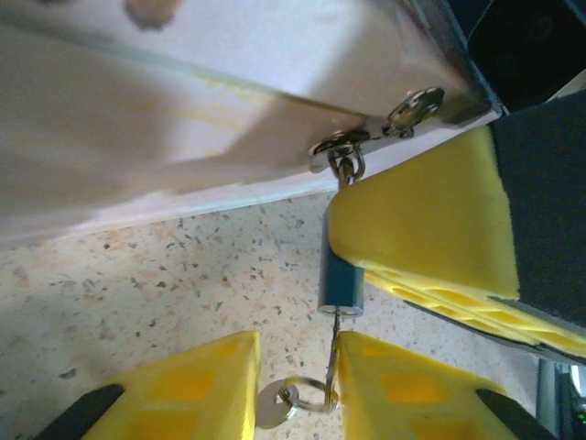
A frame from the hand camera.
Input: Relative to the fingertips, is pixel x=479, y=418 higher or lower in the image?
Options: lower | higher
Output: lower
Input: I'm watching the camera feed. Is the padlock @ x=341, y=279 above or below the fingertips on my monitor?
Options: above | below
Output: above
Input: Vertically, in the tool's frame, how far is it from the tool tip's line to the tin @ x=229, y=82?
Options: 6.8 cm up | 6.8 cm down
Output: 6.8 cm up
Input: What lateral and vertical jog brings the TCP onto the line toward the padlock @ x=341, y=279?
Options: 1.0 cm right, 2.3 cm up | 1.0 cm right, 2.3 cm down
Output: 1.0 cm right, 2.3 cm up
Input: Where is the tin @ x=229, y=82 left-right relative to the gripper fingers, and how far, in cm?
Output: 0.9 cm left.
